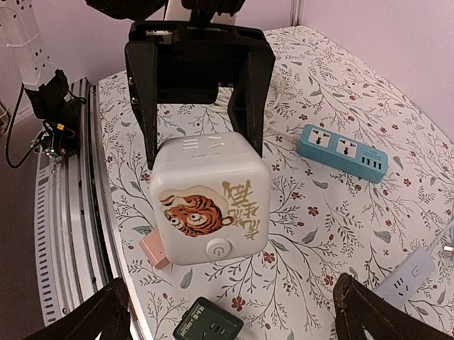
If the white plug at (410, 274) were packed so it is in the same image column as the pink plug at (150, 244), would that mean pushing it right?
No
Which of the pink plug at (150, 244) or the adapter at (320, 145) does not have the other one to its left, from the camera's view?
The pink plug
Which way should a wrist camera swing, right or left, to re-center its view from the adapter to the white plug at (410, 274)?
Right
To drag a selection box from the center of the adapter to the center of the white plug at (410, 274) in top-origin pixel coordinates, would the y displacement be positive or negative?
Positive
